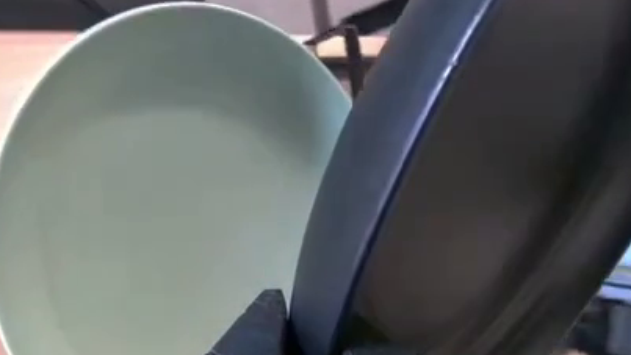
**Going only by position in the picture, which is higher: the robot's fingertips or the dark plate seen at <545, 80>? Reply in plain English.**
In the picture, the dark plate seen at <545, 80> appears higher than the robot's fingertips.

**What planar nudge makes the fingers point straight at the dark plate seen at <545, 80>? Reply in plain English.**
Aligning the claw with the dark plate seen at <545, 80> in the tool frame takes 2.5in right and 1.8in up.

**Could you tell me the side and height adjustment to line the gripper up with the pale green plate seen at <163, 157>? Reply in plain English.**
The end effector points straight at the pale green plate seen at <163, 157> after shifting 2.0in left and 0.3in up.

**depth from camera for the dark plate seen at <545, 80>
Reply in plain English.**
The scene depth at the dark plate seen at <545, 80> is 5.1in.

